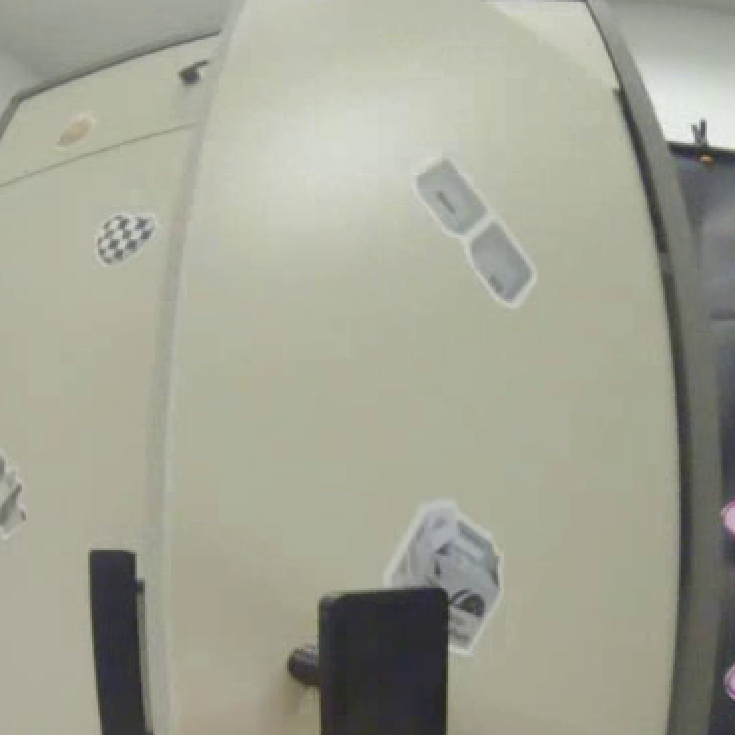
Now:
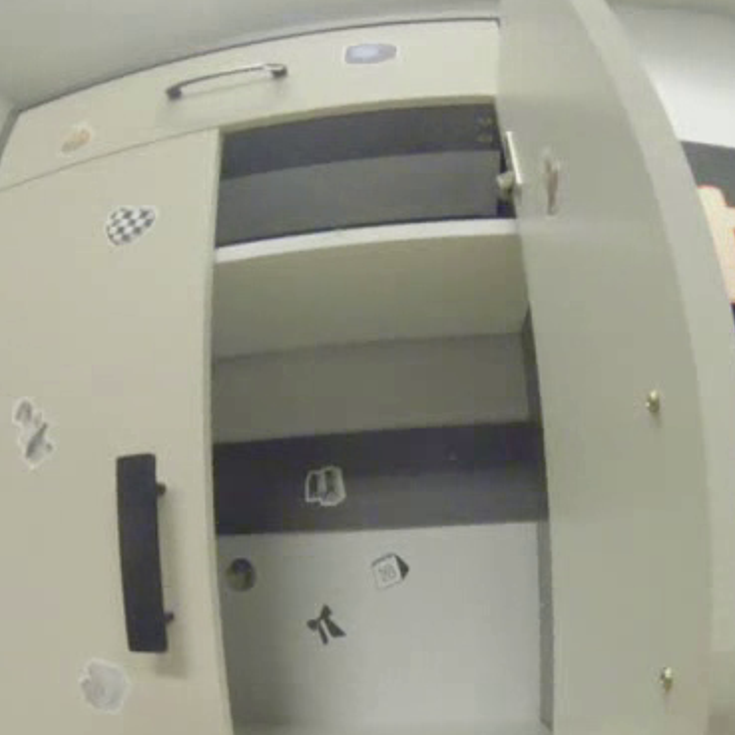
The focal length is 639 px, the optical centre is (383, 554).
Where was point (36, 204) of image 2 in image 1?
[26, 207]
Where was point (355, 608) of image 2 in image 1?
hidden
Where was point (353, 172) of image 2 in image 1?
hidden
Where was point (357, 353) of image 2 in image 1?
hidden
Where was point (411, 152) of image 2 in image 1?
hidden
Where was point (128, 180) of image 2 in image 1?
[128, 181]
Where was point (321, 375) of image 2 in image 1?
hidden
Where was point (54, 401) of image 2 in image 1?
[28, 456]
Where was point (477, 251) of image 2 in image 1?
hidden
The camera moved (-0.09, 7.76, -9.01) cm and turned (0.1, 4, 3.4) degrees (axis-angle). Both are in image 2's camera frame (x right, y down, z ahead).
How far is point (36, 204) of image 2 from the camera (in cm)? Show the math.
Match in image 1: (26, 207)
Lens distortion: too large to triangulate
Depth ≈ 43.2 cm
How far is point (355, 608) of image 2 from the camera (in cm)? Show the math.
Match in image 1: hidden, so can't triangulate
Depth ≈ 69.7 cm
